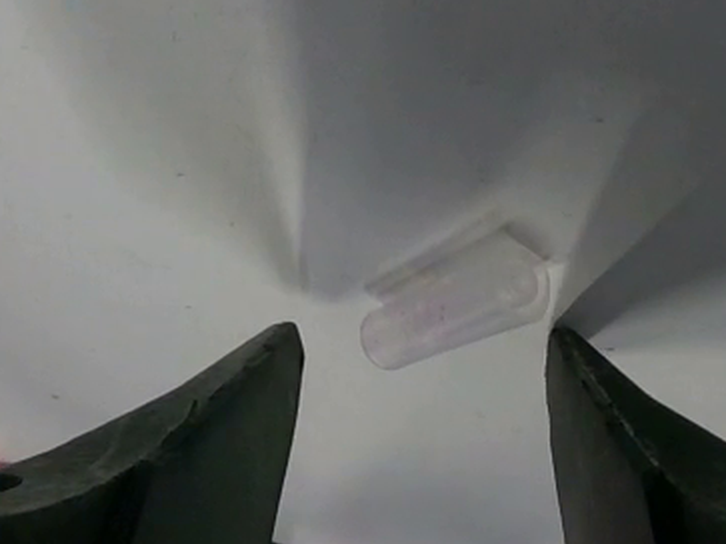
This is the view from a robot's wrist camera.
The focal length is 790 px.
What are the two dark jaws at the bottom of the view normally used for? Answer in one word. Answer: Gripping
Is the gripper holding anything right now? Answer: No, its jaws are open and nothing is gripped between them.
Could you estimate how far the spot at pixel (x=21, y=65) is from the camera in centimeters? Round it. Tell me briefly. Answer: Roughly 12 cm from the viewpoint.
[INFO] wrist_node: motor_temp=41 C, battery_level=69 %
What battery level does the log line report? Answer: The log line reports a battery level of 69%.
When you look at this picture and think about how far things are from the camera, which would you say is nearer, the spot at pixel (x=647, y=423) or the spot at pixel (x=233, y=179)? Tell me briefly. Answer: It looks like the spot at pixel (x=647, y=423) is nearer.
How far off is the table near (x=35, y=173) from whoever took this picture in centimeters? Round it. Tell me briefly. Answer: Roughly 14 cm.
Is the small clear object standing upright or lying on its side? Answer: It is lying on its side.
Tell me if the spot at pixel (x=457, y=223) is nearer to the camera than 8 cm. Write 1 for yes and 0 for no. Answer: 0
